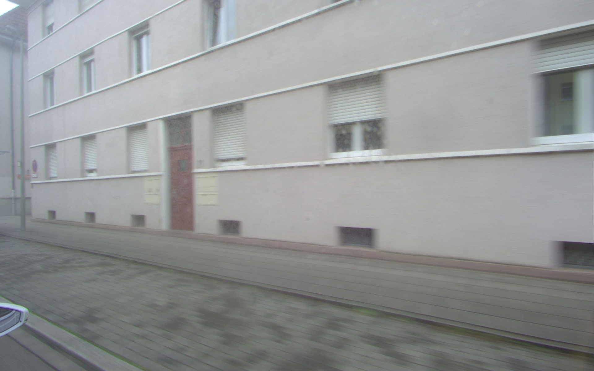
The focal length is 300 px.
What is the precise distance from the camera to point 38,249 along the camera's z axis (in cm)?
777

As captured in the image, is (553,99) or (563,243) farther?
(553,99)

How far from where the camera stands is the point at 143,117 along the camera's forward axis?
9544mm

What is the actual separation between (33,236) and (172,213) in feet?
14.6

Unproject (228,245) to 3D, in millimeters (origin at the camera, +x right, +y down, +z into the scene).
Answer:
(-1649, 1266, 7315)

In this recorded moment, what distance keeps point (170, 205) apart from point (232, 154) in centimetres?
296

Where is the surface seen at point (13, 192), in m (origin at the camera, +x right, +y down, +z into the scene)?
(-17.08, 0.08, 18.28)

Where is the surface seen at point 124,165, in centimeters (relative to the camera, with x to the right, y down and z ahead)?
(-580, -82, 1017)

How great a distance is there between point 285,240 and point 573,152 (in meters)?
5.03

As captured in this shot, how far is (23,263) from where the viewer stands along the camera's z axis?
20.3 ft

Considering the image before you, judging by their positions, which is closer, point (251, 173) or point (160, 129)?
point (251, 173)

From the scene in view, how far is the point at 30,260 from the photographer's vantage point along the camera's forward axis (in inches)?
253

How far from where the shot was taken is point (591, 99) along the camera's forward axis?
4.22m

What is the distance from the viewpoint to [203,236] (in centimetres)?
808

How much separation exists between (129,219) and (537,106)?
10.9 metres

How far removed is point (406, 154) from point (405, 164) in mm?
165

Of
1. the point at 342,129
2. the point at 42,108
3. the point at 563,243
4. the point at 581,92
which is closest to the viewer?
the point at 563,243

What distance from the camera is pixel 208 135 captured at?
8.02 m

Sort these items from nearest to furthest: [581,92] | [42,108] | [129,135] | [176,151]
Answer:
[581,92]
[176,151]
[129,135]
[42,108]

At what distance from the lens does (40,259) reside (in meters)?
6.54

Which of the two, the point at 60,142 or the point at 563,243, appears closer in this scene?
the point at 563,243

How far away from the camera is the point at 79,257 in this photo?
668cm

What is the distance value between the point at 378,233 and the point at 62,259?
6679 mm
